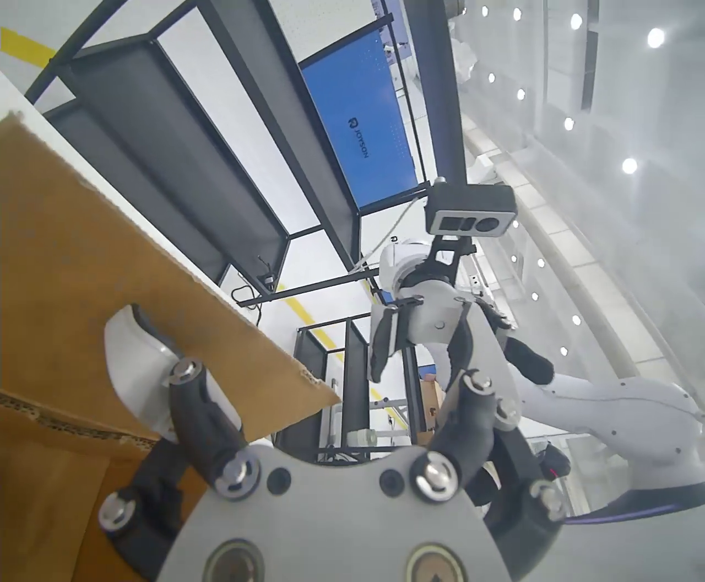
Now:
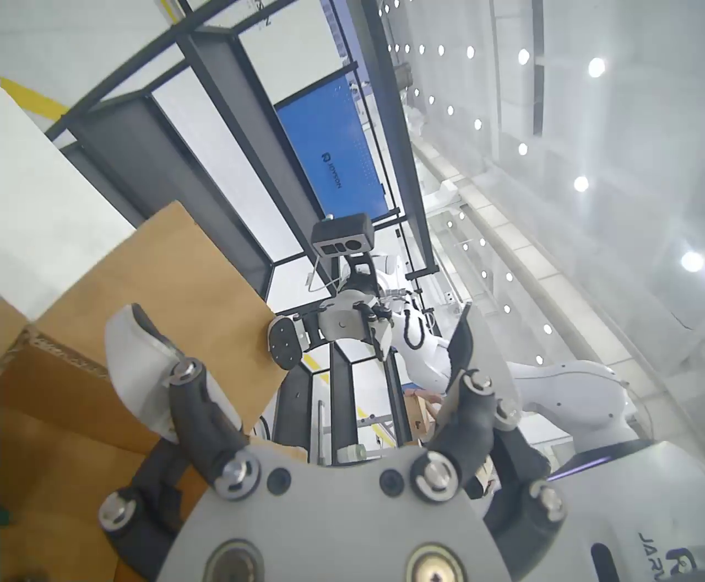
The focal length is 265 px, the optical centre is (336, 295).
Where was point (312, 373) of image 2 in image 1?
[326, 352]
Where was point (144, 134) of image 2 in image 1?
[147, 84]
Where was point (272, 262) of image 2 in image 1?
[288, 234]
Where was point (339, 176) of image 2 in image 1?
[364, 145]
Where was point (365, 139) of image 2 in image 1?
[399, 107]
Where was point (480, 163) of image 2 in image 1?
[520, 137]
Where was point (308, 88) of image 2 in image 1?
[335, 45]
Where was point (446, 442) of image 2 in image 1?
on the gripper
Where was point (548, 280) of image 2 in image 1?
[584, 268]
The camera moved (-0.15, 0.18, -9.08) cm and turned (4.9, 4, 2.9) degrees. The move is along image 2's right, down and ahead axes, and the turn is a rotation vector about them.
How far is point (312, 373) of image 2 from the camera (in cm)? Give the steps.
Same point in image 1: (326, 352)
Lens distortion: small
Without the rotation = (326, 352) rotated by (-4.9, -4, -2.9) degrees = (311, 377)
Parallax in y = 377 − 373 = 4 px, too small to triangulate
Estimated depth ≈ 210.3 cm
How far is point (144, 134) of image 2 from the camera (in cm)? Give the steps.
Same point in image 1: (147, 84)
Lens distortion: too large to triangulate
Estimated depth ≈ 76.1 cm
